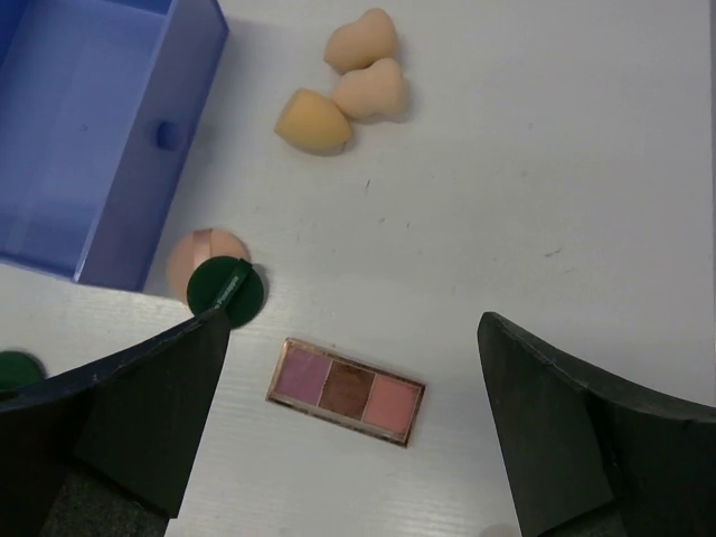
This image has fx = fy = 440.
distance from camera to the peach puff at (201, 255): 31.6 centimeters
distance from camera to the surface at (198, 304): 30.2 centimeters
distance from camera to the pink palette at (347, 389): 30.6 centimeters
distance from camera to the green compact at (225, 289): 30.2 centimeters
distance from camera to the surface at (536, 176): 33.8 centimeters
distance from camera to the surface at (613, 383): 8.6 centimeters
